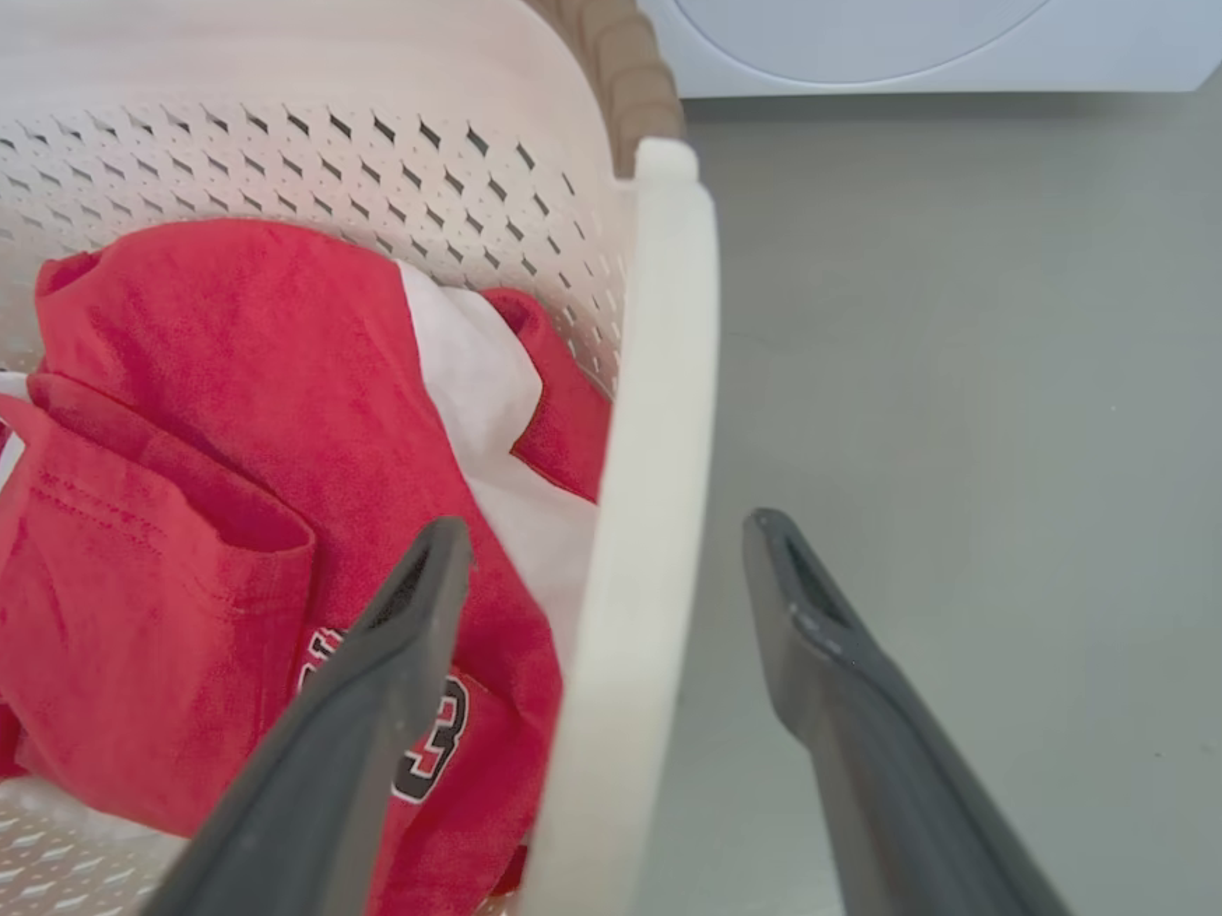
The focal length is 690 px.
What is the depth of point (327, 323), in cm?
18.7
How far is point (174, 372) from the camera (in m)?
0.19
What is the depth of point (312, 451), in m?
0.19
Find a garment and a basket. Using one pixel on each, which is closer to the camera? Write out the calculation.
Garment: at (224, 490), depth ≈ 18.5 cm
Basket: at (7, 84), depth ≈ 16.4 cm
Depths: 16.4 < 18.5
Closer to the camera: basket
